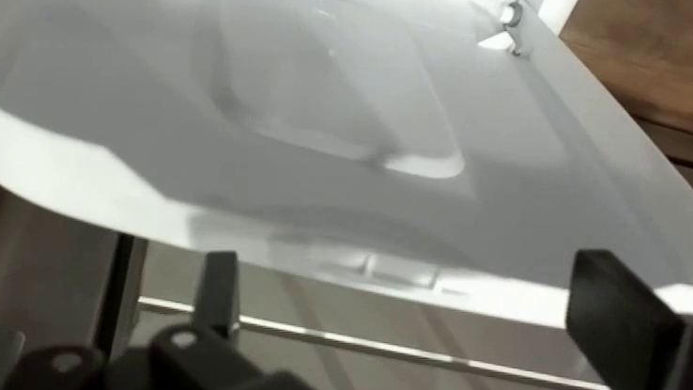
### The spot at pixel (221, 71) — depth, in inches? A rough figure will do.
11 in

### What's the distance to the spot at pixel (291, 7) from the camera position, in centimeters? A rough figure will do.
36 cm

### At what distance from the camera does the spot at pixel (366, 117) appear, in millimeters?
295 mm

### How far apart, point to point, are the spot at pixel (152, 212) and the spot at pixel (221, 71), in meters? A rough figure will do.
0.10 m

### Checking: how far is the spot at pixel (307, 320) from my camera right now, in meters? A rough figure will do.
0.35 m

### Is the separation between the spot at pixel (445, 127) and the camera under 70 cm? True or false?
true

